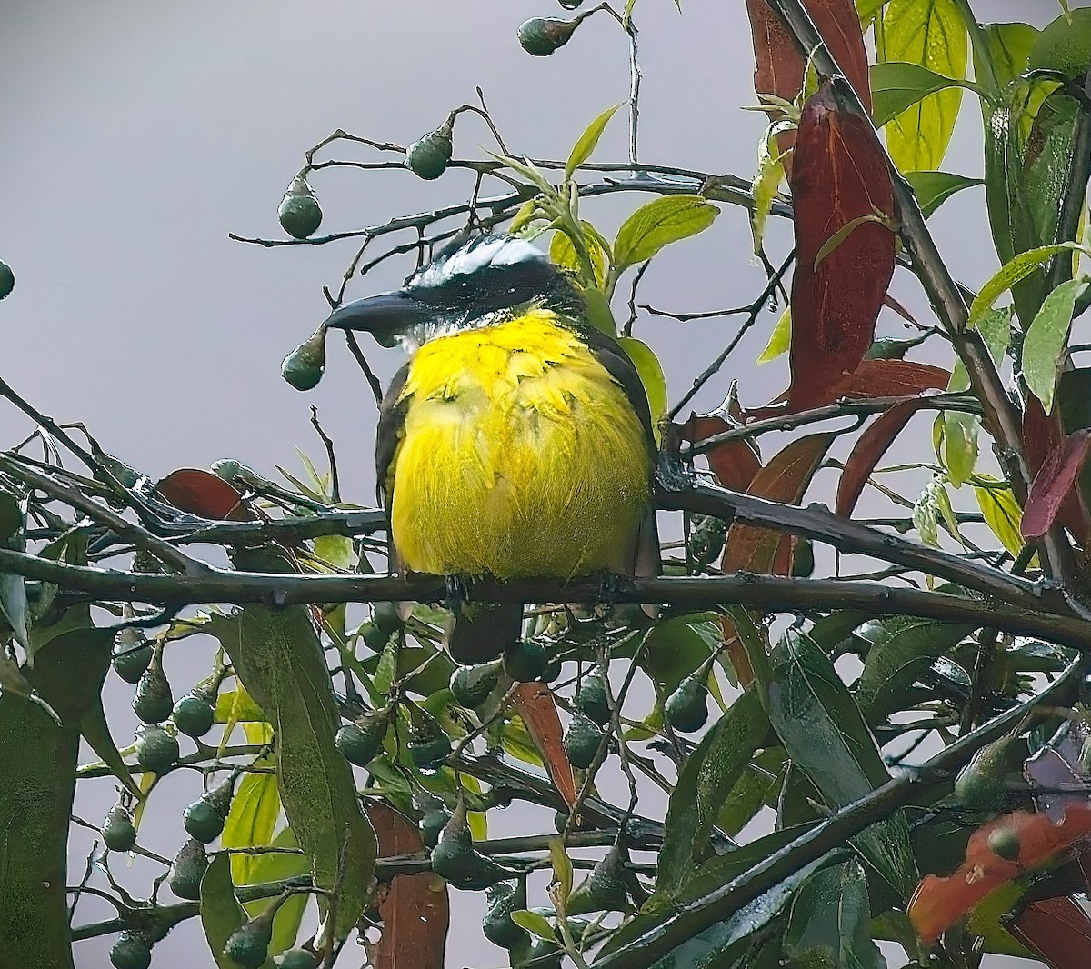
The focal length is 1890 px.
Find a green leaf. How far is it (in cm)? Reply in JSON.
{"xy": [302, 742], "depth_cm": 54.3}
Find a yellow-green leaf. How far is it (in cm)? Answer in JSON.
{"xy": [661, 227], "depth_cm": 58.4}
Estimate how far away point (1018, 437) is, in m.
0.51
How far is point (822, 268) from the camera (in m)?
0.52
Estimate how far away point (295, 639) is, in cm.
54.5
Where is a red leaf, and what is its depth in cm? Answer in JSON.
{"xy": [853, 264], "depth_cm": 51.6}
